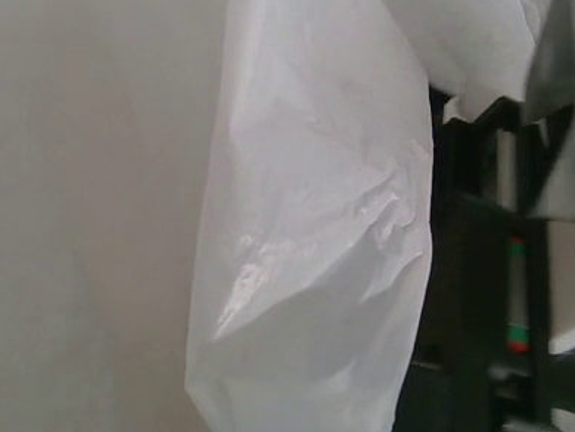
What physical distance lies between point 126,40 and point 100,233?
9.2cm

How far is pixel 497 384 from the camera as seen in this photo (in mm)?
130

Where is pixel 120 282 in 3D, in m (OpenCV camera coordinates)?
(-0.074, 0.029, 0.259)

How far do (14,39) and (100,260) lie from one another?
10.1 centimetres

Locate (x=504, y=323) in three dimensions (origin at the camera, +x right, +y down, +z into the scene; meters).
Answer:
(0.050, 0.025, 0.133)

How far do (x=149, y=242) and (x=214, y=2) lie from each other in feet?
0.410

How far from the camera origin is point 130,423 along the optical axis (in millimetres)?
253

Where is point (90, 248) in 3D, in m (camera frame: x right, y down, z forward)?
(-0.085, 0.014, 0.253)

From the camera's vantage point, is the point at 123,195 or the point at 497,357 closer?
the point at 497,357

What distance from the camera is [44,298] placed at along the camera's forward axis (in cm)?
24.0

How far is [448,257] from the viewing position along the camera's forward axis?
5.43 inches

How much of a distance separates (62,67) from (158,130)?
51mm

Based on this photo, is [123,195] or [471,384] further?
[123,195]

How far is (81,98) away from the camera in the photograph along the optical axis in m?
0.257

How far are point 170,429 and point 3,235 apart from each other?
4.37 inches

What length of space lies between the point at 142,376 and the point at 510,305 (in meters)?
0.177

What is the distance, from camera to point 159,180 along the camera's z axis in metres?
0.275

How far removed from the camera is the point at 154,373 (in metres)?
0.263

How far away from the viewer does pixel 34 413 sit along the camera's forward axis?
0.232 metres

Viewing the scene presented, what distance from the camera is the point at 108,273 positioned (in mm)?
256
